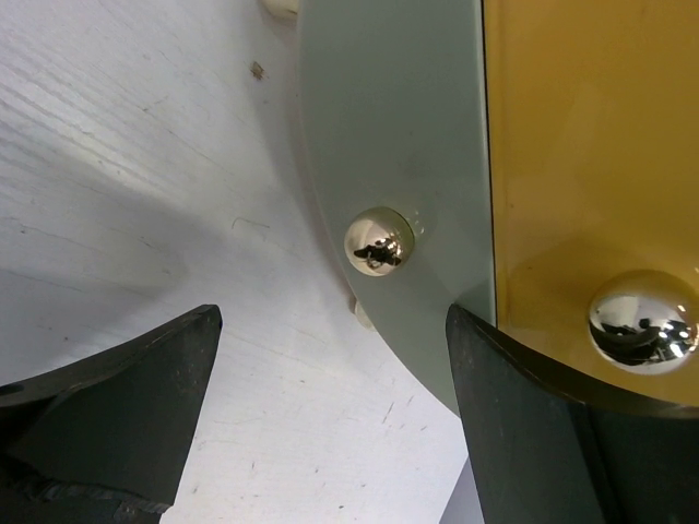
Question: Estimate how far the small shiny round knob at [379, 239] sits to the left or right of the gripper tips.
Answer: Right 1.5 centimeters.

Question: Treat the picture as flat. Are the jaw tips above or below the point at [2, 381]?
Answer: Above.

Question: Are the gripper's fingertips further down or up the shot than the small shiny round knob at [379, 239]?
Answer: Down.

